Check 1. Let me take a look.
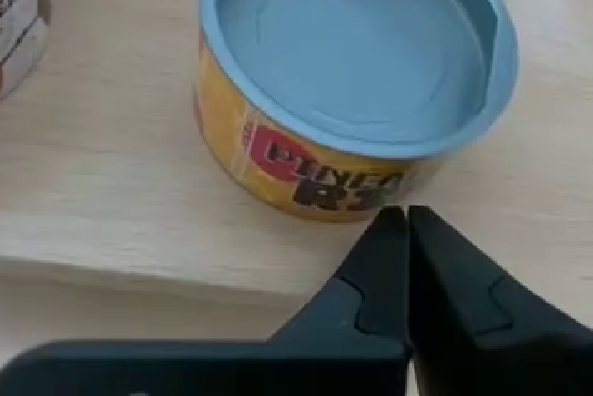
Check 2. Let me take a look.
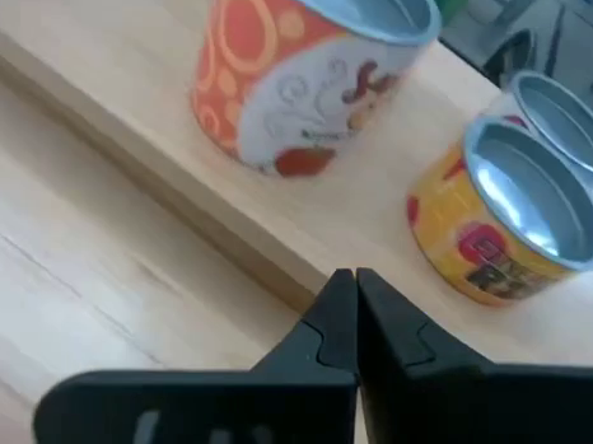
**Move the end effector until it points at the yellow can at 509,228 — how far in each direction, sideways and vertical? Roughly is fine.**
Right 52 millimeters; up 7 millimeters

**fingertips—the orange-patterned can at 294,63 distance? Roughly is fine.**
About 59 millimeters

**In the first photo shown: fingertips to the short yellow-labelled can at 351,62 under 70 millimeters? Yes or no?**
Yes

